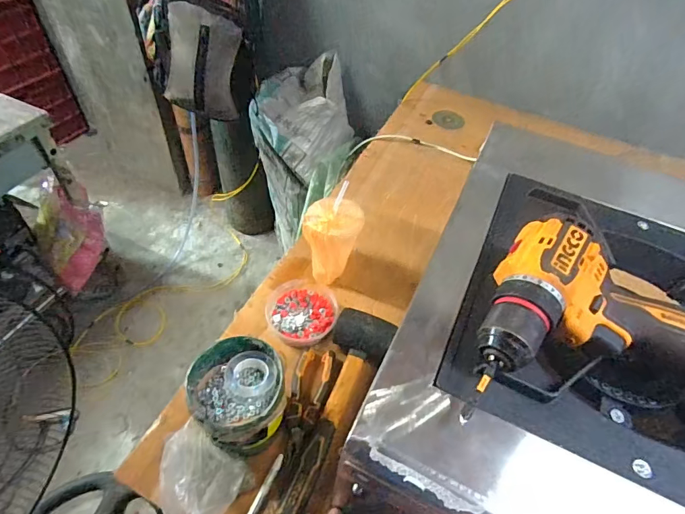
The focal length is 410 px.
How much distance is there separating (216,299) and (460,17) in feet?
4.142

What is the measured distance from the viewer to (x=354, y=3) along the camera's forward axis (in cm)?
117.0

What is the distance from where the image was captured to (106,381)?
138.3 centimetres

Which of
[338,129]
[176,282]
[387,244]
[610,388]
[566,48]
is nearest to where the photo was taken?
[610,388]

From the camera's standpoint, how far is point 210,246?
6.057 ft

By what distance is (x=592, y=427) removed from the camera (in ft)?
0.993

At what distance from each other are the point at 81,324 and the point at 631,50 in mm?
1842

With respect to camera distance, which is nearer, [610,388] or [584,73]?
[610,388]

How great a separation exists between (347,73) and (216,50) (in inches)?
17.95

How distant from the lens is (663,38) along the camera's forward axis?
3.039 ft

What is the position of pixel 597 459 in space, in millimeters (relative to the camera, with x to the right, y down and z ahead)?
(176, 140, 285)

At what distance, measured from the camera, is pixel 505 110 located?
1114mm

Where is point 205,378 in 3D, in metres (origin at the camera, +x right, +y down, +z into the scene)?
(-0.171, 0.151, 0.508)

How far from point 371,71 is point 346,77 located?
8.2 cm

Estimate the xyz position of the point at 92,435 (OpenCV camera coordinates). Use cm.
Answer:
(-80.3, 57.1, 130.5)

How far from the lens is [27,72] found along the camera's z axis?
72.44 inches

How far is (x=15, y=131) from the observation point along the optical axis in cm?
102.7

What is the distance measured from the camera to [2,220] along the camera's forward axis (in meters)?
1.317

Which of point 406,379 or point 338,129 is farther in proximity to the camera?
point 338,129

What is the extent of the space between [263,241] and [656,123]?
1.411m

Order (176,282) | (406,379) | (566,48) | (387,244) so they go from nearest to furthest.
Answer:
1. (406,379)
2. (387,244)
3. (566,48)
4. (176,282)

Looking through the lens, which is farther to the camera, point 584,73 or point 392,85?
point 392,85

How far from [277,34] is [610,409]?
1294 mm
